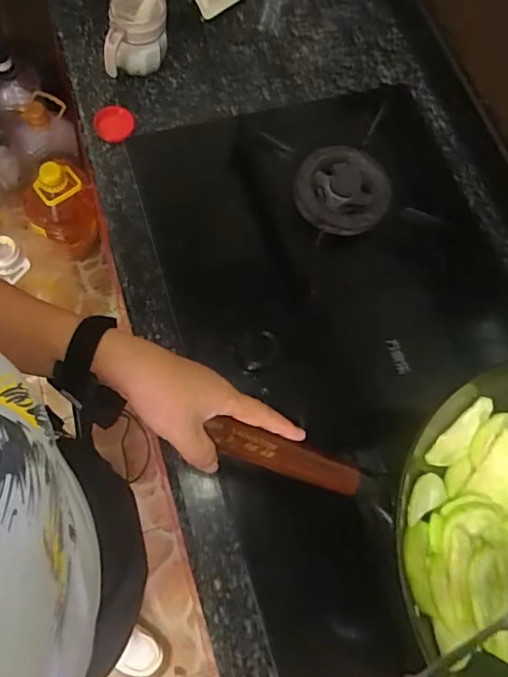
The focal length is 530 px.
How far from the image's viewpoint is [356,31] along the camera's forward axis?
2.878 feet

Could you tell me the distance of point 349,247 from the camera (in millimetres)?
760

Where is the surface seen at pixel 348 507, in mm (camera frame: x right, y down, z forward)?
(113, 214, 756)

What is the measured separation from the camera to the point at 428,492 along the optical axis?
57.0cm

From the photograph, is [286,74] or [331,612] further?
[286,74]

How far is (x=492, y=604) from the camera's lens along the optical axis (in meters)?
0.554

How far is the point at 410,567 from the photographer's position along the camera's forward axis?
537 mm

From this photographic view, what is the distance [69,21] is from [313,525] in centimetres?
84.6

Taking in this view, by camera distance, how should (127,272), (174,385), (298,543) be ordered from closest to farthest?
(174,385) → (127,272) → (298,543)

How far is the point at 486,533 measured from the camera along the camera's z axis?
589 mm

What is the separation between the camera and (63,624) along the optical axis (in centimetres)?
30.0

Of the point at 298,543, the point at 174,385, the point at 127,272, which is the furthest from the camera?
the point at 298,543

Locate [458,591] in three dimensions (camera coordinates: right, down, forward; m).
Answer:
(0.171, 0.218, 0.536)

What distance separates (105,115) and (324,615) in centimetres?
73.1

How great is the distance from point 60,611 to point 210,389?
0.183m

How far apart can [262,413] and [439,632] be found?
25.1 cm

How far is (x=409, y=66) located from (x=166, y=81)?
1.277 ft

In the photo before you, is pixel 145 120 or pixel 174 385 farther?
pixel 145 120

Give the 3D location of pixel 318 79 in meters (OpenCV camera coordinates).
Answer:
(0.096, -0.416, 0.842)

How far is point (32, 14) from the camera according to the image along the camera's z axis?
117.3 centimetres

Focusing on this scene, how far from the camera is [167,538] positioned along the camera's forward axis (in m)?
1.278

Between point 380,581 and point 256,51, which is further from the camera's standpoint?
point 256,51

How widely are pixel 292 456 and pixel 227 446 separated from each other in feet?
0.185
